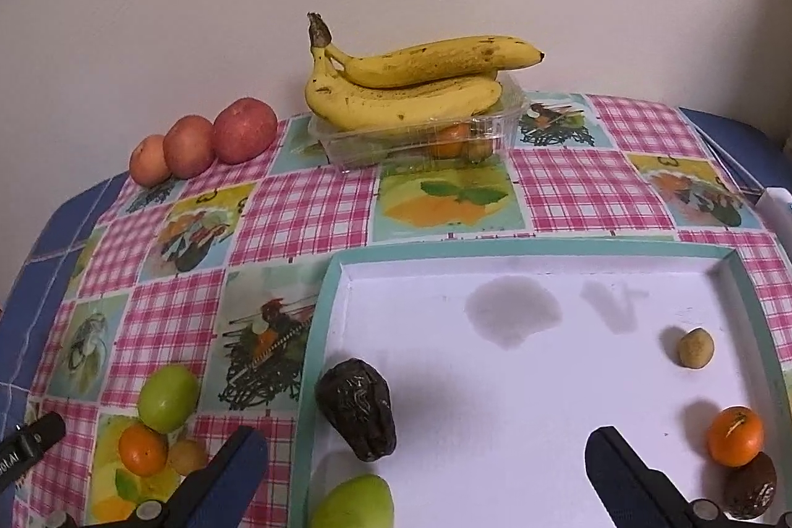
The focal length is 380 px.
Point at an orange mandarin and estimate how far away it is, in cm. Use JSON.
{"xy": [736, 434], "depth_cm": 15.0}
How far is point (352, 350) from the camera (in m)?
0.23
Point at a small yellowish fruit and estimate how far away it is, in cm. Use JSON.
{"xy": [187, 456], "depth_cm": 19.0}
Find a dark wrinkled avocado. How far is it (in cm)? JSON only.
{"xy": [356, 408], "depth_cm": 18.6}
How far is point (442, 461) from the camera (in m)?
0.19
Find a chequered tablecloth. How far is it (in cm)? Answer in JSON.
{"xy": [581, 187], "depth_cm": 28.2}
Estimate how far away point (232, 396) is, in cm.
23.0
